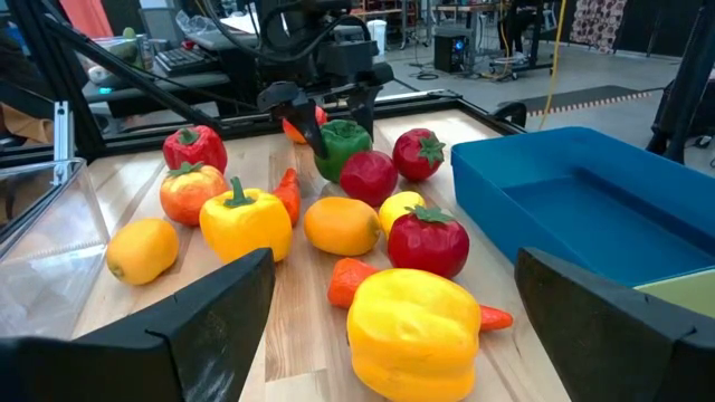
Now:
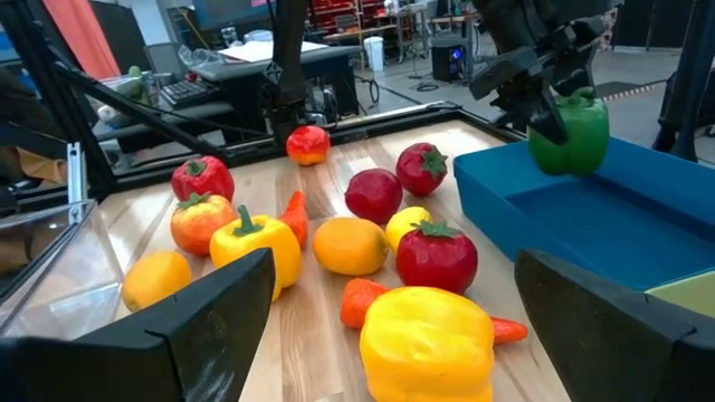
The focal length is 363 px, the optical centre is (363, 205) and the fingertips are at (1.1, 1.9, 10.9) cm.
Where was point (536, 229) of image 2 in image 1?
[531, 220]
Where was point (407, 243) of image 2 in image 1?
[400, 227]
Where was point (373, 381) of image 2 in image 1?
[358, 359]
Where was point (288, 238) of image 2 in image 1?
[280, 213]
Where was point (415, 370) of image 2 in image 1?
[400, 350]
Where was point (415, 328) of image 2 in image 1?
[404, 310]
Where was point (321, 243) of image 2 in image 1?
[312, 222]
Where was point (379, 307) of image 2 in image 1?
[368, 287]
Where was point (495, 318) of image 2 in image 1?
[483, 306]
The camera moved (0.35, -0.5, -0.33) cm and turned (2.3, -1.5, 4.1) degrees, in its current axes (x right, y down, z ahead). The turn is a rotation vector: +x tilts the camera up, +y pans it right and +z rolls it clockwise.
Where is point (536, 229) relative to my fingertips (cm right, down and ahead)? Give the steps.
Same point in image 1: (531, 220)
Lens distortion: small
With the camera's turn undone = (531, 220) rotated by (-2.3, 1.5, -4.1) degrees = (544, 222)
Parallax in x = 544 - 536 = 8 px, too small to triangulate
Estimated depth ~ 28.5 cm
Right of the camera = (x - centre x) * depth / focal length = (536 - 363) * 28.5 / 363 = 13.6 cm
Down from the camera = (y - centre y) * depth / focal length = (229 - 205) * 28.5 / 363 = 1.9 cm
Offset = (right, down, depth) - fingertips = (13.6, 1.9, 28.5) - (1.1, 1.9, 10.9) = (12.5, 0.0, 17.6) cm
Between the fingers? no
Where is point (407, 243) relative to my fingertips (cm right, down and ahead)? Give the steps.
Same point in image 1: (400, 227)
Lens distortion: small
With the camera's turn undone = (400, 227) rotated by (-2.3, 1.5, -4.1) degrees = (412, 239)
Parallax in x = 412 - 407 = 5 px, too small to triangulate
Estimated depth ~ 30.8 cm
Right of the camera = (x - centre x) * depth / focal length = (407 - 363) * 30.8 / 363 = 3.7 cm
Down from the camera = (y - centre y) * depth / focal length = (243 - 205) * 30.8 / 363 = 3.2 cm
Offset = (right, down, depth) - fingertips = (3.7, 3.2, 30.8) - (1.1, 1.9, 10.9) = (2.6, 1.3, 19.9) cm
Between the fingers? no
